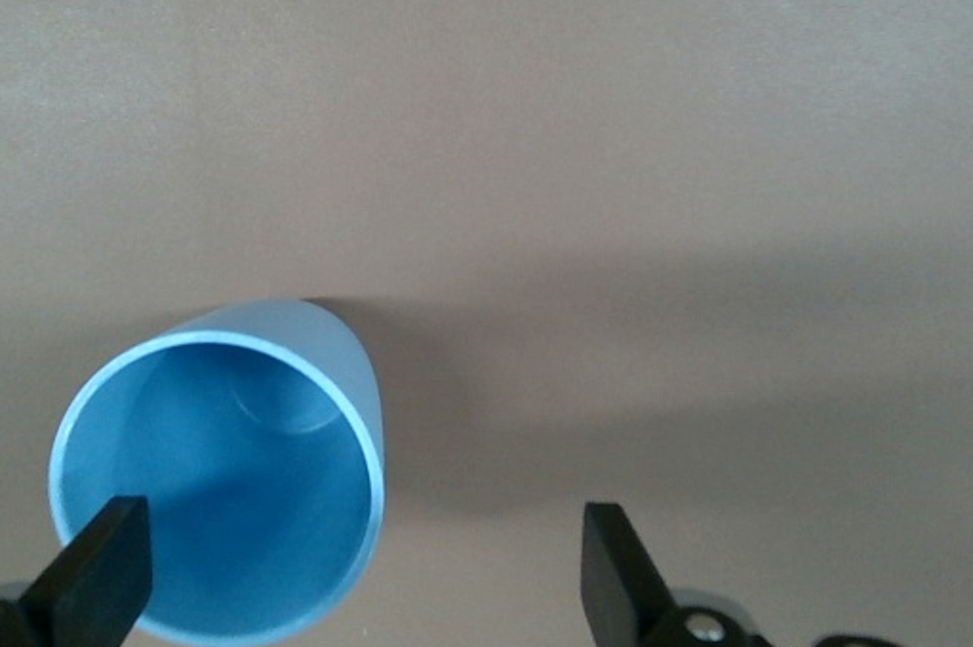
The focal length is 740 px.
Lateral offset, tool tip to the cup near (240, 419)?
Options: left: 2 inches | right: 2 inches
Answer: left: 2 inches
